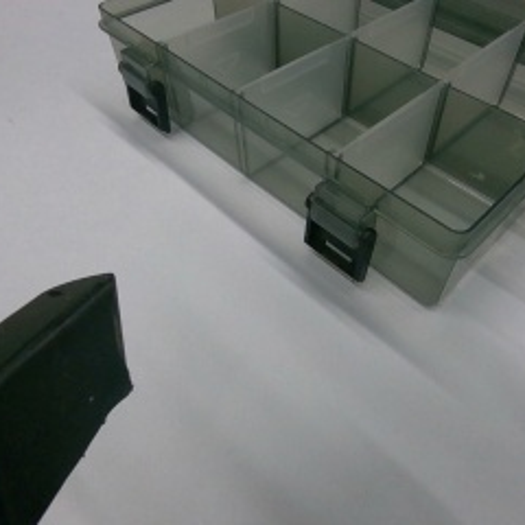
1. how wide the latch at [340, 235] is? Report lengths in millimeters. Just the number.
27
